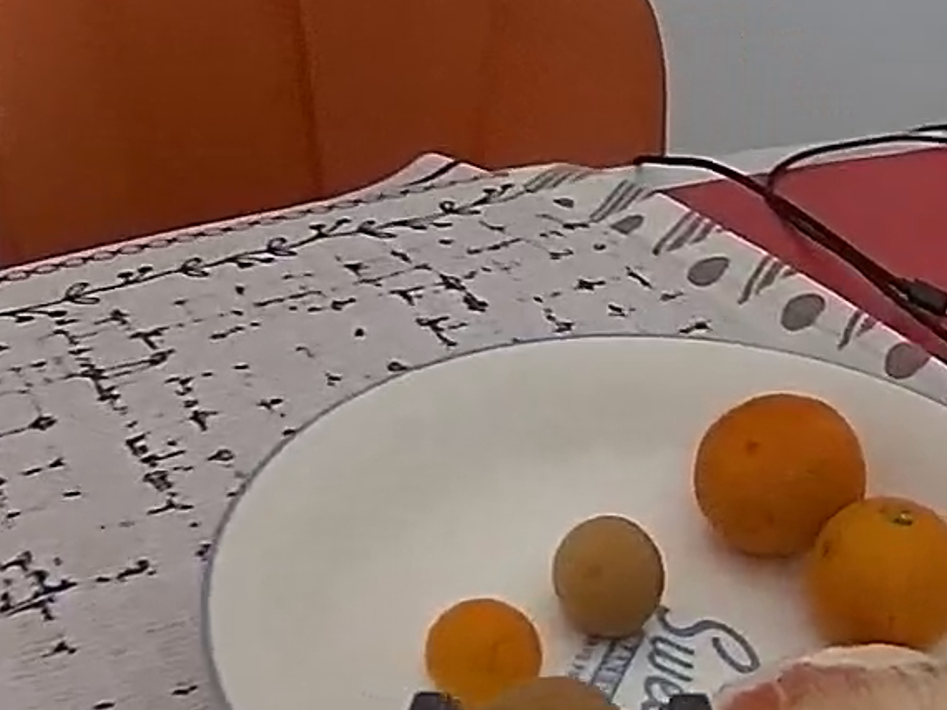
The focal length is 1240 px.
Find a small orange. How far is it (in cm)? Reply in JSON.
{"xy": [889, 569], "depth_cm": 26.6}
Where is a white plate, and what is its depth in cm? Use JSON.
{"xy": [436, 486], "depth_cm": 29.9}
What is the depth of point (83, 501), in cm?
31.2
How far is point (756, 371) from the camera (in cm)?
33.2
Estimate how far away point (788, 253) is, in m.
0.49
